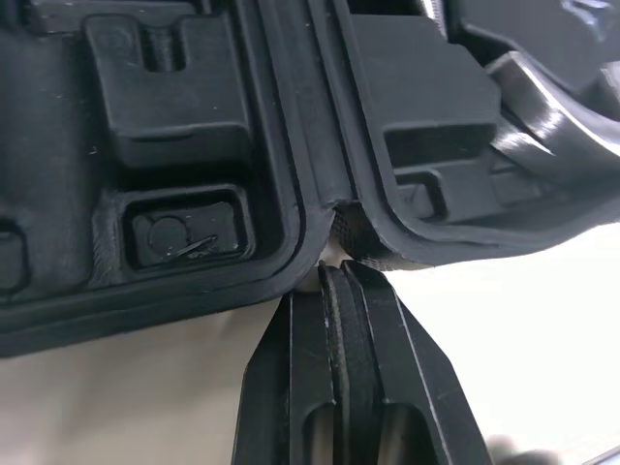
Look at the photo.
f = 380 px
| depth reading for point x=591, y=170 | 11.0cm. |
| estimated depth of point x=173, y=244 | 8.1cm. |
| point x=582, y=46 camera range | 11.6cm. |
